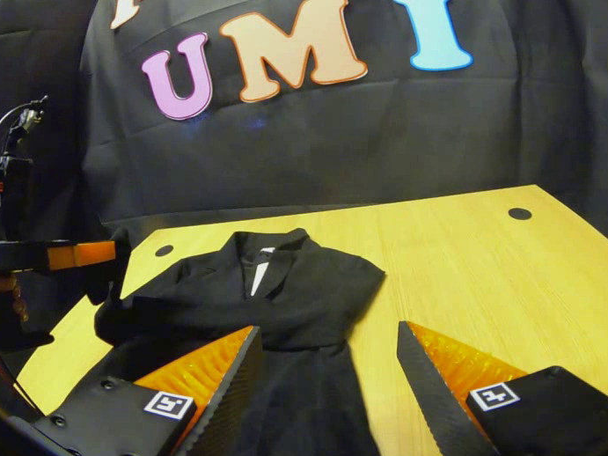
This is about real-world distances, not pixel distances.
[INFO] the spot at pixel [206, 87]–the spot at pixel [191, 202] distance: 44 cm
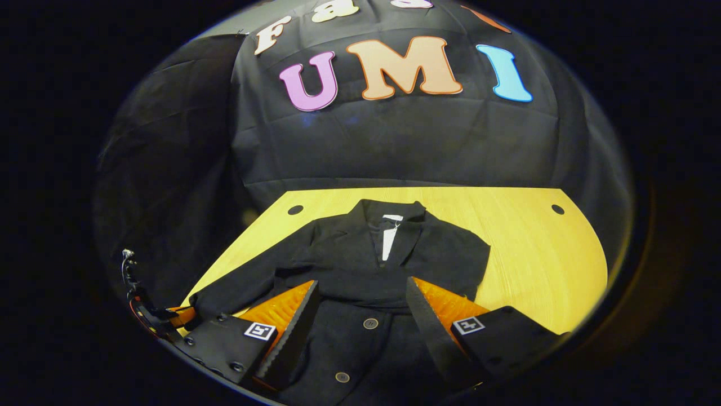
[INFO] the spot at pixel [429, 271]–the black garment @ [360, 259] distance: 13 cm
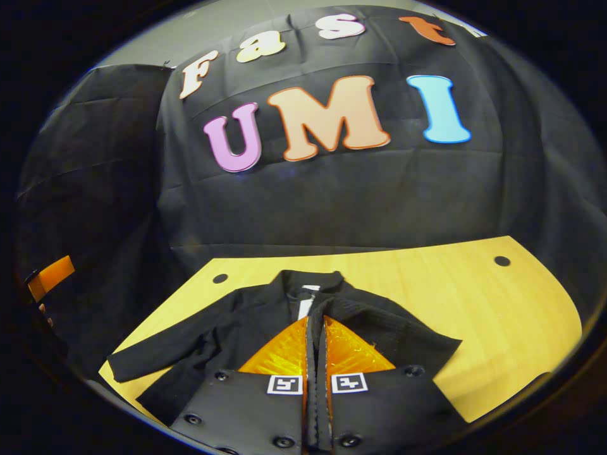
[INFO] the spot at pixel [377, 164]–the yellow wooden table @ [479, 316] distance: 56 cm
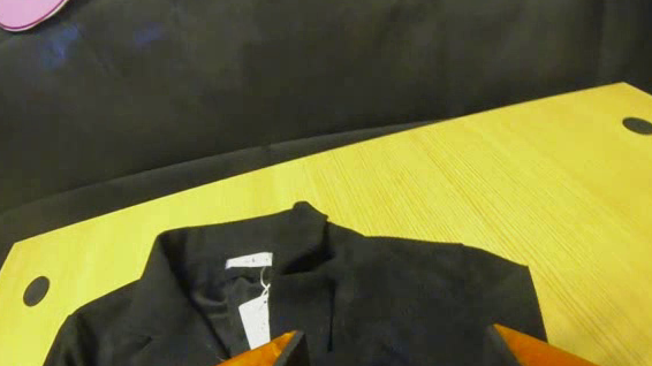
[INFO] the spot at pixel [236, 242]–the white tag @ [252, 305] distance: 7 cm
